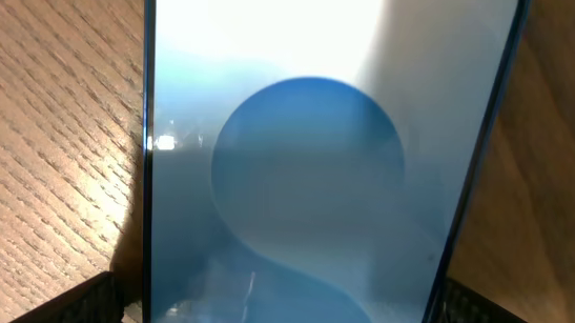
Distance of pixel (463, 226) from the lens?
4 in or so.
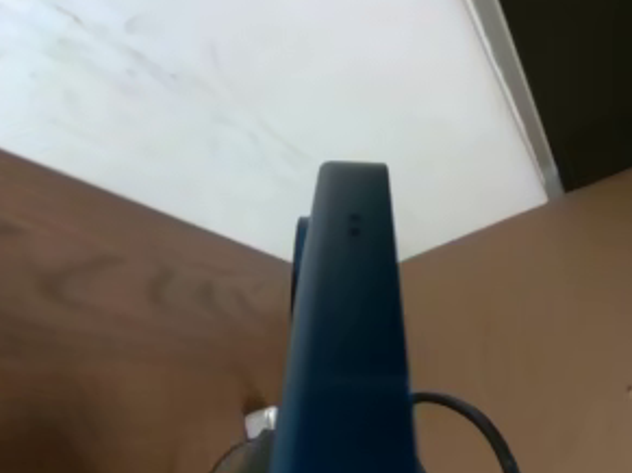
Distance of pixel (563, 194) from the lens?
41 in or so.
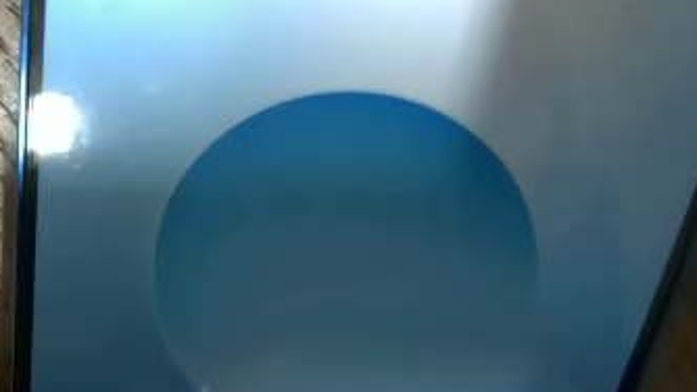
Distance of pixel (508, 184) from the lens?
3 in or so.
